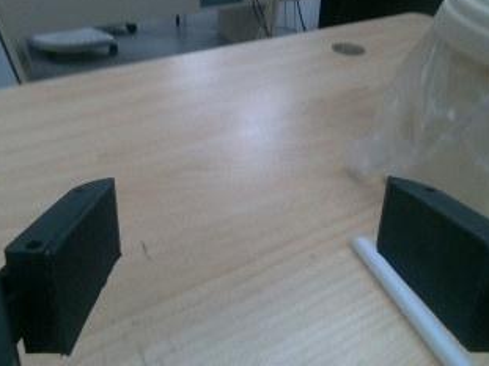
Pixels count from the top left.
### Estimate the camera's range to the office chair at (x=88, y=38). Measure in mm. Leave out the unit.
1820

